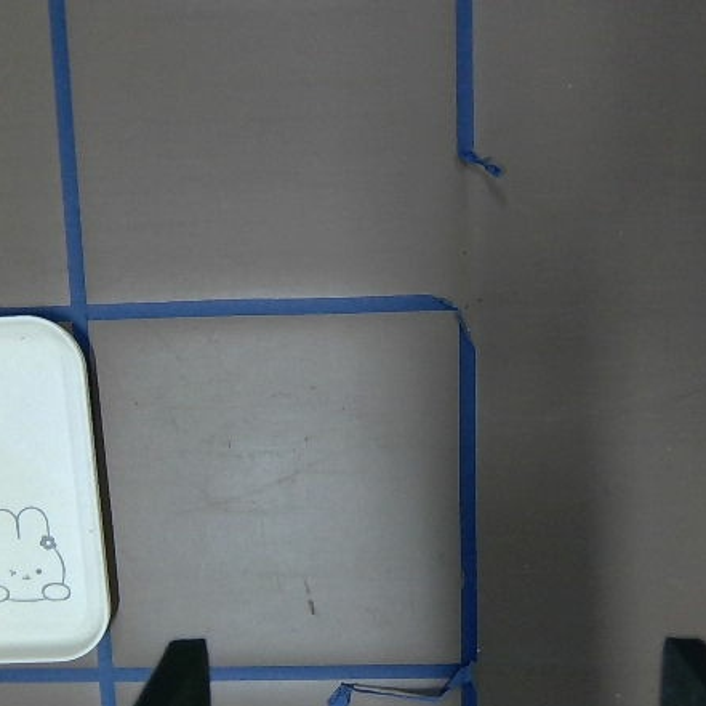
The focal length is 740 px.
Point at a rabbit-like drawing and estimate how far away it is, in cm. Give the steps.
Location: (23, 567)
Edge pixels: (22, 511), (25, 601)
Apparent size = √((25 - 22)² + (601 - 511)²) = 90 px
Physical size ≈ 6.1 cm
Distance = focal length × physical size / apparent size = 740 × 6.1 / 90 = 50.2 cm
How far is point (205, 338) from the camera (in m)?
0.463
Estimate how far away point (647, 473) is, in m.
0.467
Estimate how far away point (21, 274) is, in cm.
46.1
